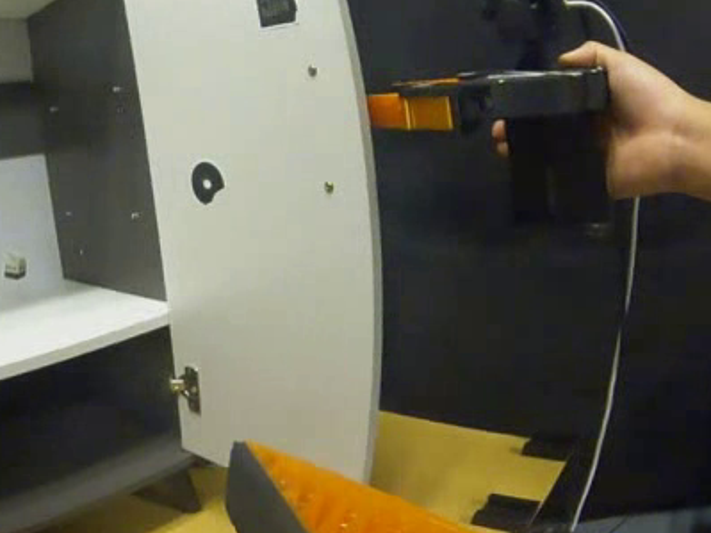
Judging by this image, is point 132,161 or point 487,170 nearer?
point 132,161

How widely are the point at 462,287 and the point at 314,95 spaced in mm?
920

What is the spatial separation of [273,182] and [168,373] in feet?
1.00

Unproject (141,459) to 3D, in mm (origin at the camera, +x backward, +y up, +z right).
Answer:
(-606, -263, -228)

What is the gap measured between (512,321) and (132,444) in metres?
1.04

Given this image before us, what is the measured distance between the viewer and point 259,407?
1.756ft

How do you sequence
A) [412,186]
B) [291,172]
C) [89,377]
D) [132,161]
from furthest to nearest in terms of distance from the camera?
[412,186]
[89,377]
[132,161]
[291,172]

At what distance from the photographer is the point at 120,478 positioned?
0.56m

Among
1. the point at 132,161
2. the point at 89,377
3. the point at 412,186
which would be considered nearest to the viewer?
the point at 132,161

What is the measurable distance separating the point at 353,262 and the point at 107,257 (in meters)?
0.36

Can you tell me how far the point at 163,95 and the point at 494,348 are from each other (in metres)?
1.11

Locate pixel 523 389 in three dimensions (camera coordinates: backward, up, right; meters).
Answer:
(-1.511, -0.372, 0.492)

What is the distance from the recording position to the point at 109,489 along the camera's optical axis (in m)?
0.54

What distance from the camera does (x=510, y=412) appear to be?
1491mm

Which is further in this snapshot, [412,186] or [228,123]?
[412,186]

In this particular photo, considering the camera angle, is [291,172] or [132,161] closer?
[291,172]

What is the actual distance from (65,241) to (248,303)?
348 mm

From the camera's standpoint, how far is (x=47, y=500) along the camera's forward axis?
504 mm

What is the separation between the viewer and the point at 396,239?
1211 mm

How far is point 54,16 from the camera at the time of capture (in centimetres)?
56.8

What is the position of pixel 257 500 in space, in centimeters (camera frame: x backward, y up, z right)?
(-13.0, -6.5, -1.8)

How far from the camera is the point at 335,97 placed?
0.40 meters

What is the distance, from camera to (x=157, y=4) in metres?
0.46
